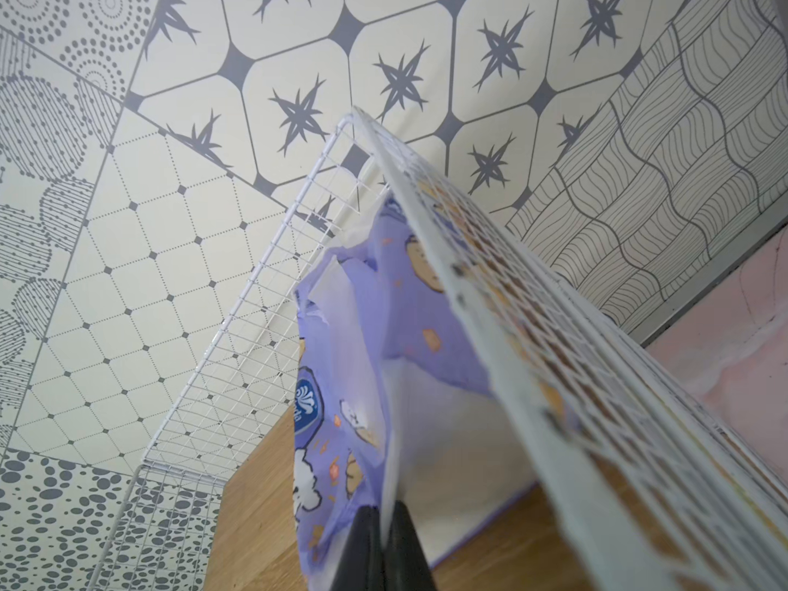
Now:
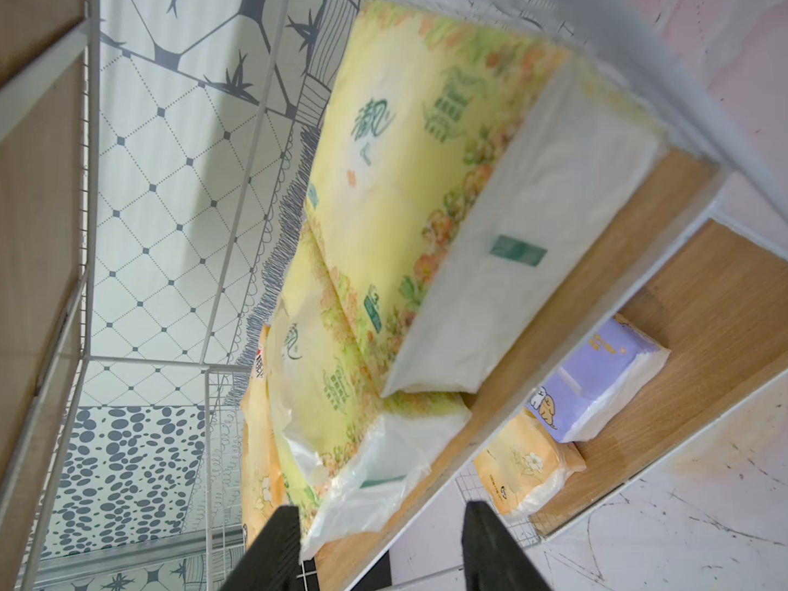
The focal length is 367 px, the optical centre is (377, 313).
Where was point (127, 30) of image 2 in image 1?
[346, 229]
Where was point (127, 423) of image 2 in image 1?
[189, 505]
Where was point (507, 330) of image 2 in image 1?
out of view
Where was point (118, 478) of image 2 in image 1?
[152, 552]
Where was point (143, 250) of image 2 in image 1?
[278, 373]
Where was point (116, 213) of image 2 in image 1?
[272, 343]
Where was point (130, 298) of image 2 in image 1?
[248, 406]
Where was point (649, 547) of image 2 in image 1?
out of view
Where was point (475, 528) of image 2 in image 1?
on the gripper
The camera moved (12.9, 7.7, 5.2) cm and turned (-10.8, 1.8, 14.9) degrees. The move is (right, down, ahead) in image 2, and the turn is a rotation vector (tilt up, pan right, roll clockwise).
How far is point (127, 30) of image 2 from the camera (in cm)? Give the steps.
Same point in image 1: (346, 229)
Lens distortion: small, but non-square pixels can throw off triangulation
Estimated depth ~ 28.9 cm
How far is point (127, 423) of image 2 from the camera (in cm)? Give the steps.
Same point in image 1: (189, 505)
Lens distortion: small, but non-square pixels can throw off triangulation
Estimated depth ~ 53.0 cm
